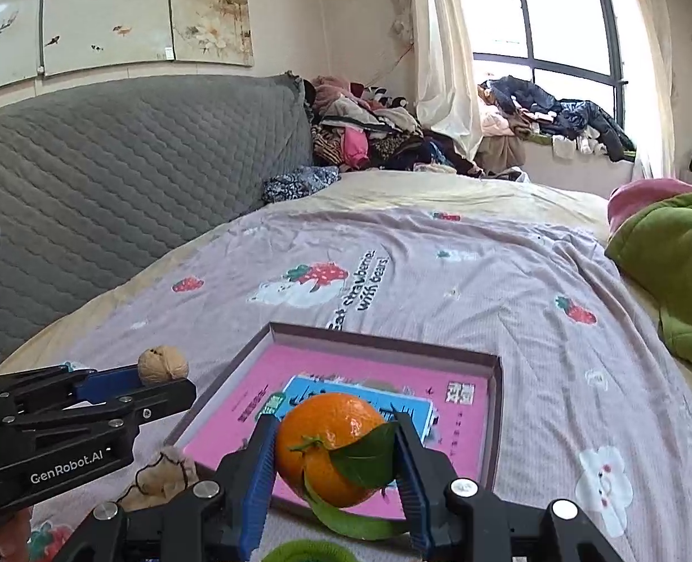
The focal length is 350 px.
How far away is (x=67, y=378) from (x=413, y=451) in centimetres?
18.9

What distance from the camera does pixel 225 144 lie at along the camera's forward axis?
1.149 metres

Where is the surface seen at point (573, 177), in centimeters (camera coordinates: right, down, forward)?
(174.6, -87.3, 218.1)

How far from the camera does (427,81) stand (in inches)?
82.16

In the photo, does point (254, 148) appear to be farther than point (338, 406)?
Yes

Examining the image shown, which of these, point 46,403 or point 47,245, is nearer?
point 46,403

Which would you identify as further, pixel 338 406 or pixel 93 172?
pixel 93 172

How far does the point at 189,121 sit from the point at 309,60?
152.9 cm

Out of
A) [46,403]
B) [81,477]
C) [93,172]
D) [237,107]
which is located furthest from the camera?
[237,107]

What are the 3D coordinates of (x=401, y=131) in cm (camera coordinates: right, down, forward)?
(31.8, -87.7, 186.1)

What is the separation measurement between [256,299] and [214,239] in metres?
0.374

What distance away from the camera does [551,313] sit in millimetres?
452

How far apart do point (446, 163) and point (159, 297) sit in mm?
1854

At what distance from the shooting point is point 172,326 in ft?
1.692

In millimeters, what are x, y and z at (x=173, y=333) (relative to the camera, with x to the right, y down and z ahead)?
(-273, 77, 495)

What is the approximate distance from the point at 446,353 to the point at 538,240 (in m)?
0.480

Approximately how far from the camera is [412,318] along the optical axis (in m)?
0.485

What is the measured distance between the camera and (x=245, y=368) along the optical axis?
404 mm

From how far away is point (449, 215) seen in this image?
90.0 cm

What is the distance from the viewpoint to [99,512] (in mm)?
52

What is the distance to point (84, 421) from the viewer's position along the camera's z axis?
10.6 centimetres

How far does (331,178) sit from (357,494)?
1494 millimetres

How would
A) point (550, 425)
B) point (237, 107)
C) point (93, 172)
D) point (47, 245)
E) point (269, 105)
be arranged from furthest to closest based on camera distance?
point (269, 105), point (237, 107), point (93, 172), point (47, 245), point (550, 425)
